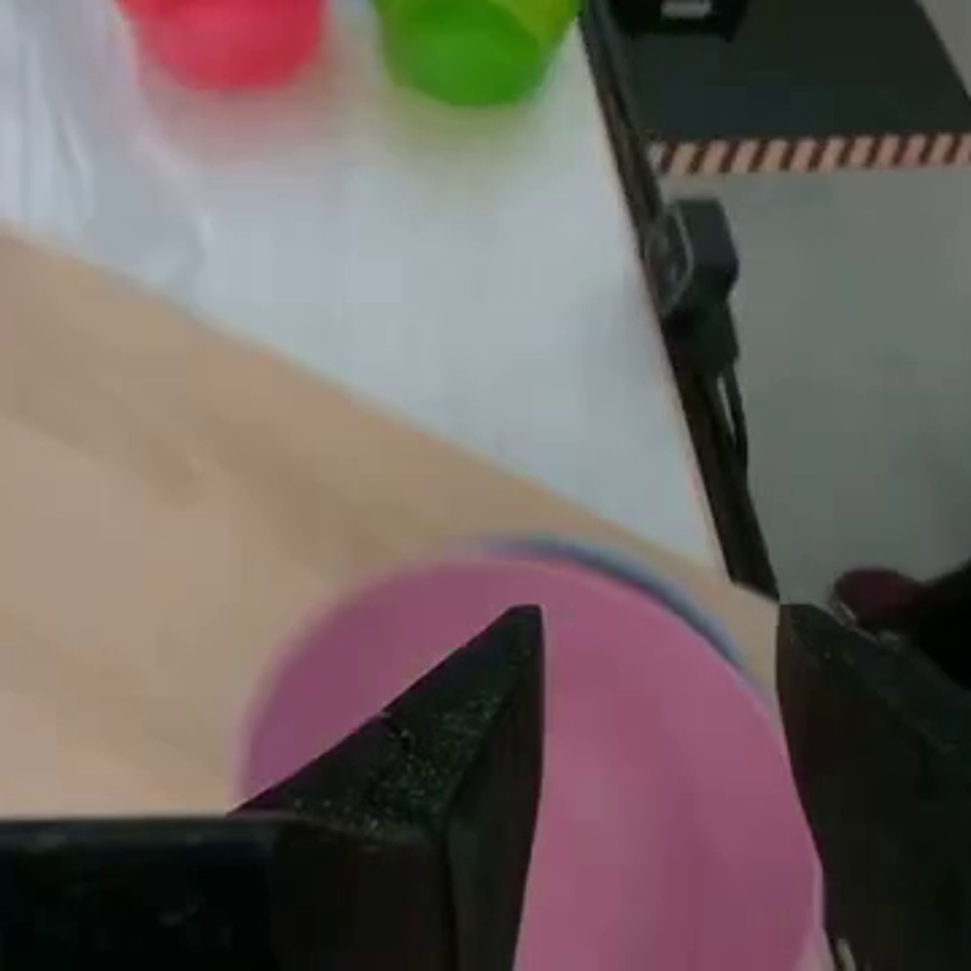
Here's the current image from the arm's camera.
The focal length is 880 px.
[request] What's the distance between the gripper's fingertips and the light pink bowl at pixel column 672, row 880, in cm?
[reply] 15.9cm
